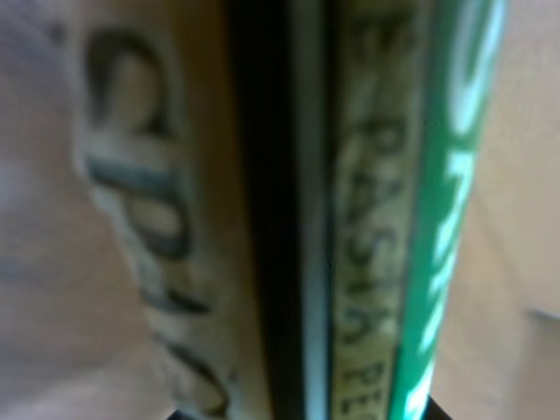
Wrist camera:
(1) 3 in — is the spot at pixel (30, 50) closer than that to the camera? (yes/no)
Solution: No.
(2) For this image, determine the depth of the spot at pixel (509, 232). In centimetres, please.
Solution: Around 46.2 cm.
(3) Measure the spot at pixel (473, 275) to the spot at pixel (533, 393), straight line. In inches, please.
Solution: Around 15.6 in.
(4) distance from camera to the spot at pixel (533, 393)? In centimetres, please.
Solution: Around 62.8 cm.
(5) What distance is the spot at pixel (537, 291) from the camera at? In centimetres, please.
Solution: Around 56.9 cm.
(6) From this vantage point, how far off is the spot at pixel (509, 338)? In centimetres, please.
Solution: Around 52.1 cm.
